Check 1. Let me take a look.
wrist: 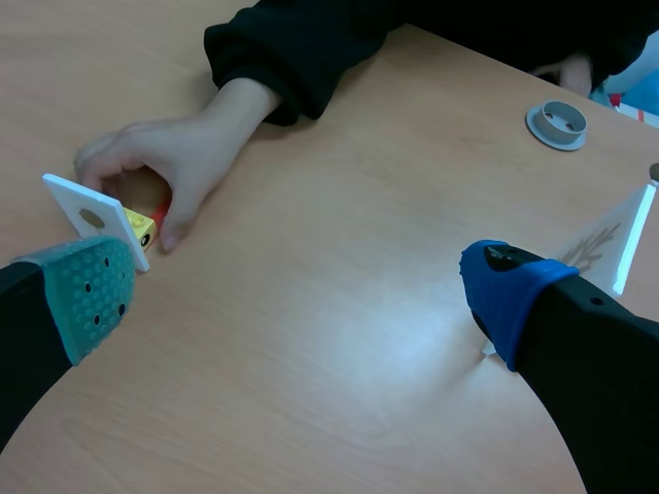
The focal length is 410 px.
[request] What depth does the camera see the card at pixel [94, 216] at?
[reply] 293 mm
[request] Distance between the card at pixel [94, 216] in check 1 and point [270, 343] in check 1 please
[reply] 164 mm
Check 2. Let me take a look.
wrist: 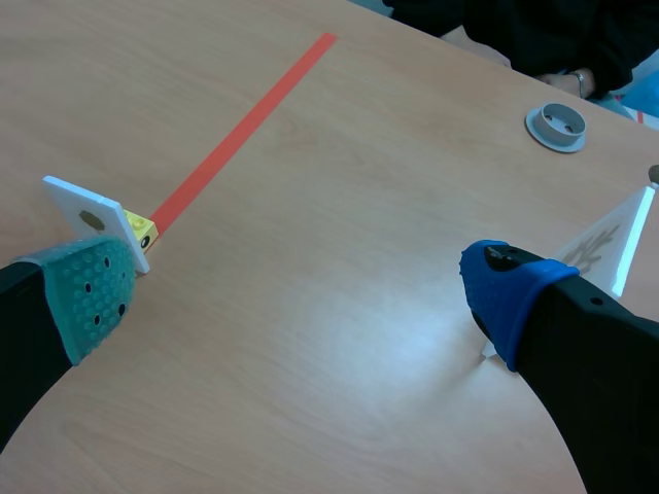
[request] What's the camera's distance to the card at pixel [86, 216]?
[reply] 293 mm
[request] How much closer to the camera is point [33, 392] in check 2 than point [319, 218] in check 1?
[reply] 306 mm
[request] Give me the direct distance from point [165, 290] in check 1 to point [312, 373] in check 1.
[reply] 141 mm
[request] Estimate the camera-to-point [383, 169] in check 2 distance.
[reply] 443 mm
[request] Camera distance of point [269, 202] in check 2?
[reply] 399 mm
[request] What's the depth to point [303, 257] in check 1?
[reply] 371 mm
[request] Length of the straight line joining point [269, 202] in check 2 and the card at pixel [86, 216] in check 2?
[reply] 159 mm
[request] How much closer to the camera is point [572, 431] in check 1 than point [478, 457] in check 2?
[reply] 227 mm
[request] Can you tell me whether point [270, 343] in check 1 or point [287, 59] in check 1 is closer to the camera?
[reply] point [270, 343] in check 1
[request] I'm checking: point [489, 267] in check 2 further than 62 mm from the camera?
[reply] yep
